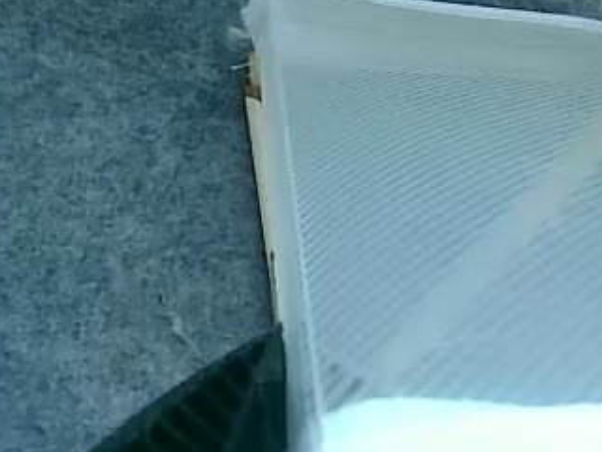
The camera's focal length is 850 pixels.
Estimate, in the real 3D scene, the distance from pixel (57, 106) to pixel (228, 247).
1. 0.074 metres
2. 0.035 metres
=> 1
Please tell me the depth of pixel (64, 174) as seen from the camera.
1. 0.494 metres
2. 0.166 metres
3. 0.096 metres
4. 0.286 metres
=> 4
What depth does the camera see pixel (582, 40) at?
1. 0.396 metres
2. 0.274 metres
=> 2
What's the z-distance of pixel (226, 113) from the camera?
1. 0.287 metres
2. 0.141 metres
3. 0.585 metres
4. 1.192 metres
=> 1
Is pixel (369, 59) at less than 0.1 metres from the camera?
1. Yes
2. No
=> 2
